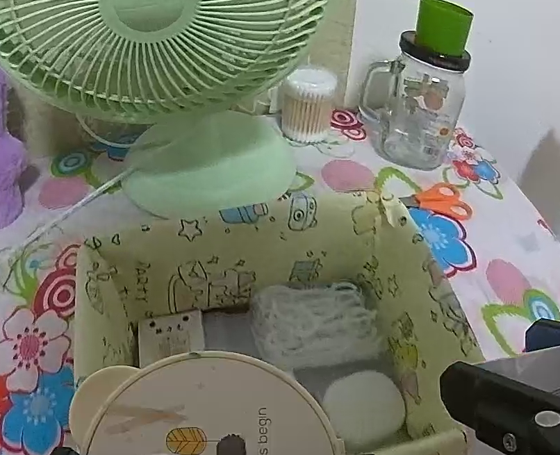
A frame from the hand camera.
Guess how far point column 25, row 82 is from the lens. (Unit: mm)
237 millimeters
Who's farther from the camera here, point column 51, row 192 or point column 33, row 247?
point column 51, row 192
Checking: how far is point column 534, row 121 from my camera right now in mm?
676 millimeters
Looking at this photo, what's the depth of point column 226, row 120 in mm?
453 millimeters
Range to point column 454, row 110 in mm?
407 millimeters
Please tell me the depth of point column 508, row 196 as seen from the camera. (Unit: mm)
454 millimeters
